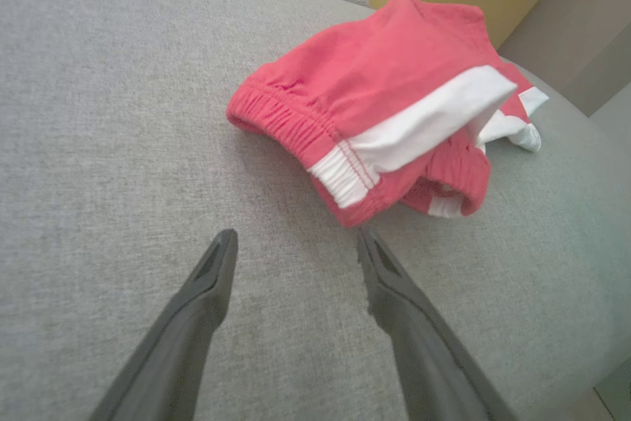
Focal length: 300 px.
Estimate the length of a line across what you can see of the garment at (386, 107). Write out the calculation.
Real size ~ 11.5 cm
Opposite edges: (327, 28), (468, 215)
Apparent size = sqrt((468 - 327)**2 + (215 - 28)**2) = 234 px
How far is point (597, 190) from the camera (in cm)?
29.7
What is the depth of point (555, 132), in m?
0.342
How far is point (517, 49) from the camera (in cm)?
71.0
